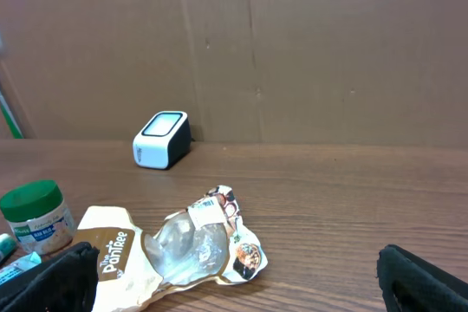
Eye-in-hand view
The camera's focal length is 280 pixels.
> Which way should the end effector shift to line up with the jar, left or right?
left
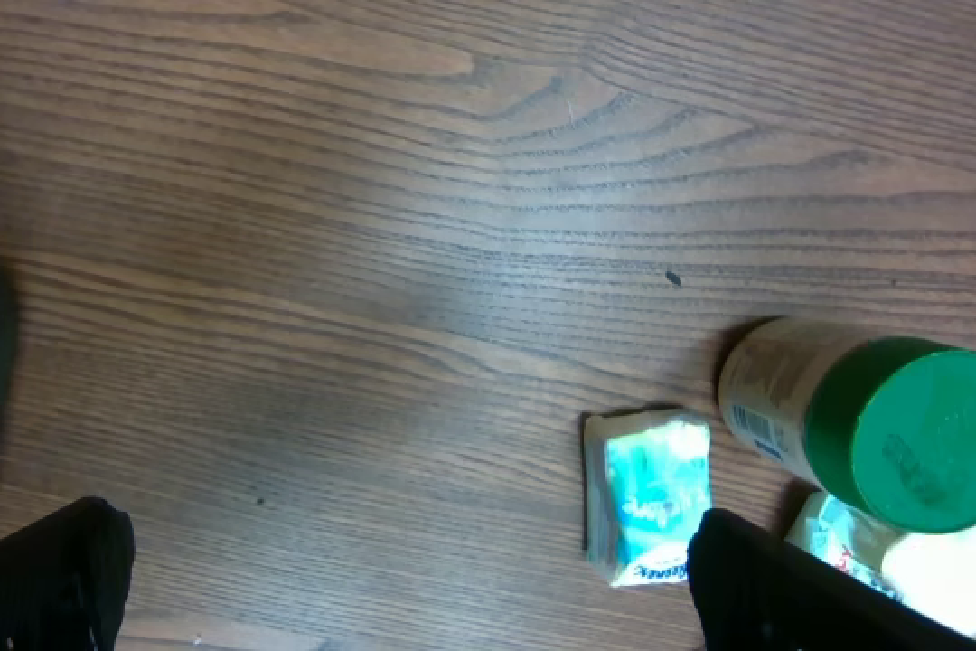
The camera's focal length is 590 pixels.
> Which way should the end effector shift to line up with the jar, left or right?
right
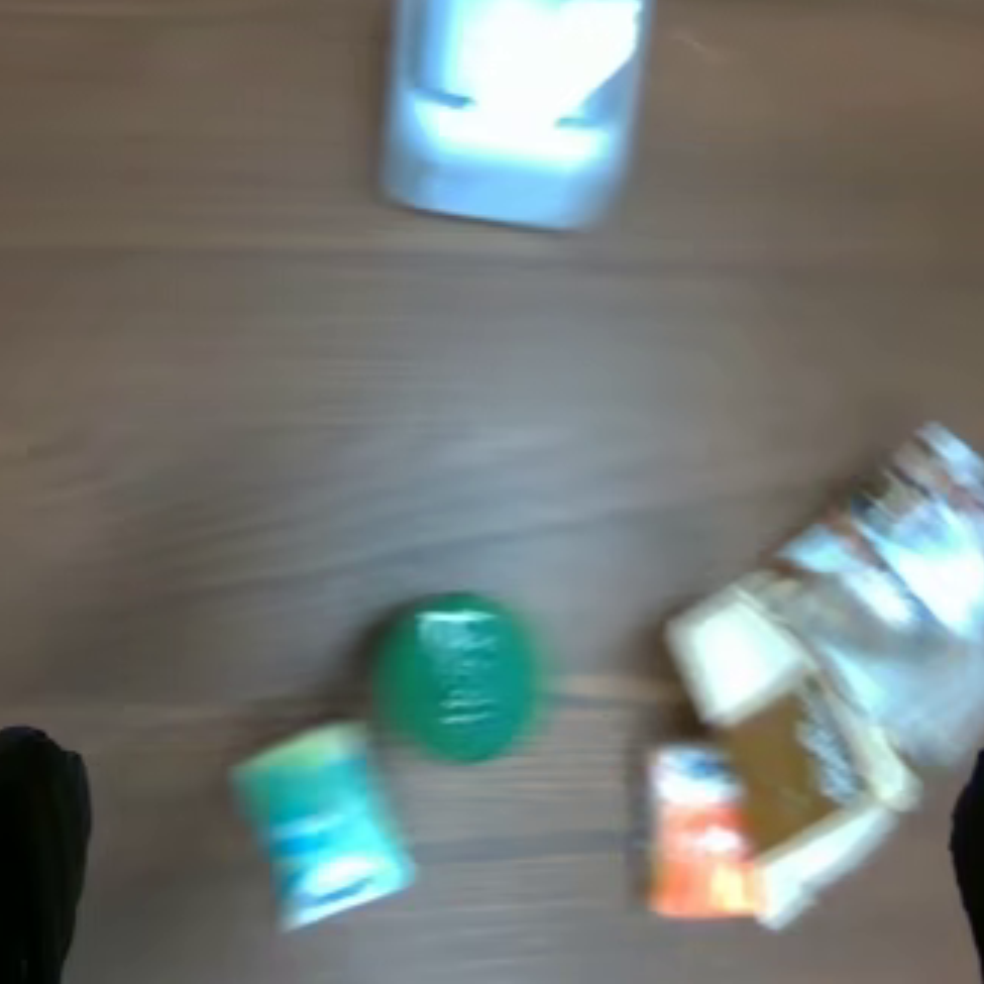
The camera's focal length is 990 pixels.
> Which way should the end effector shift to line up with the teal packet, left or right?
left
